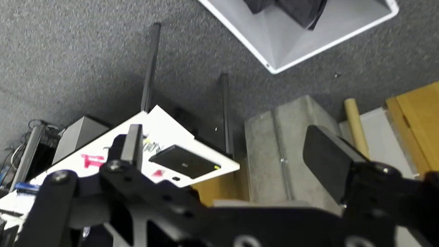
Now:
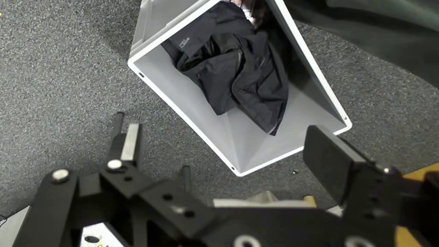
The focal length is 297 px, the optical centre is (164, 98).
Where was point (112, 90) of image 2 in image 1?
[147, 0]
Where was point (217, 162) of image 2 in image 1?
[255, 69]
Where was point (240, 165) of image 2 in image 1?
[276, 62]
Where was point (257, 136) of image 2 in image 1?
[294, 31]
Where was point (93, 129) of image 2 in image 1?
[133, 42]
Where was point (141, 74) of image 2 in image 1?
out of view
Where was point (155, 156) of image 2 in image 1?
[194, 66]
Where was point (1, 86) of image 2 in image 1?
[43, 4]
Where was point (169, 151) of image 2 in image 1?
[207, 60]
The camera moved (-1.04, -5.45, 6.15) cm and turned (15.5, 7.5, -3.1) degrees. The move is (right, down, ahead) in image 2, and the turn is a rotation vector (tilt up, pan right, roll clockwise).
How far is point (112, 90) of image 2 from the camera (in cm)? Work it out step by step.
Match in image 1: (147, 0)
Lens distortion: small
Without the rotation = (147, 0) rotated by (-15.5, -7.5, 3.1) degrees = (112, 81)
Disparity in y = 81 - 90 = -9 px, too small to triangulate
Estimated depth ≈ 173.3 cm
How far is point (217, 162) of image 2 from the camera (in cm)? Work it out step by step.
Match in image 1: (255, 69)
Lens distortion: small
Without the rotation = (255, 69) rotated by (-15.5, -7.5, 3.1) degrees = (214, 154)
Disparity in y = 154 - 162 = -8 px, too small to triangulate
Estimated depth ≈ 209.4 cm
